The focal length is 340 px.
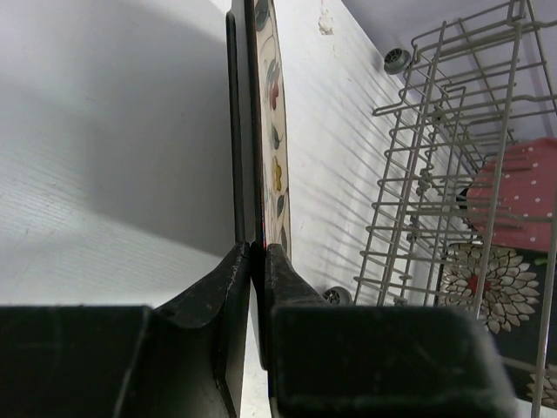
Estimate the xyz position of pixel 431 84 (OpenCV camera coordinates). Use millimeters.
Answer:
(187, -150, 398)

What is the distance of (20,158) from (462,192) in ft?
2.14

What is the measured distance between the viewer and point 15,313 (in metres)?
0.03

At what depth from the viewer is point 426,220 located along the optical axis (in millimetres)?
531

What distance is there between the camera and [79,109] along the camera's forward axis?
22.3 cm

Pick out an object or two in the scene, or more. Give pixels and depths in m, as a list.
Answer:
- plate (271, 131): 0.153 m

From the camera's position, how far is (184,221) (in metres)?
0.27

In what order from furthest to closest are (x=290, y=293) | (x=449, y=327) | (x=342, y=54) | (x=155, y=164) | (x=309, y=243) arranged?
(x=342, y=54)
(x=309, y=243)
(x=155, y=164)
(x=290, y=293)
(x=449, y=327)

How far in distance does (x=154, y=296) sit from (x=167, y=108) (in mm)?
144

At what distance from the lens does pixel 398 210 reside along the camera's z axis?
47.3 centimetres

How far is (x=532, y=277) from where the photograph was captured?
1.540ft

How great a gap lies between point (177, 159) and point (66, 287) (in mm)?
118

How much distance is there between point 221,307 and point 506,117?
350 millimetres

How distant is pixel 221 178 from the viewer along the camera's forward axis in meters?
0.30

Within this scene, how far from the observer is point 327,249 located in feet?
1.29

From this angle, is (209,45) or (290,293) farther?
(209,45)

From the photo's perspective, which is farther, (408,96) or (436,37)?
(408,96)

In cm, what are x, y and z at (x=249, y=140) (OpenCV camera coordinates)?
(-0.9, -3.0, 14.3)
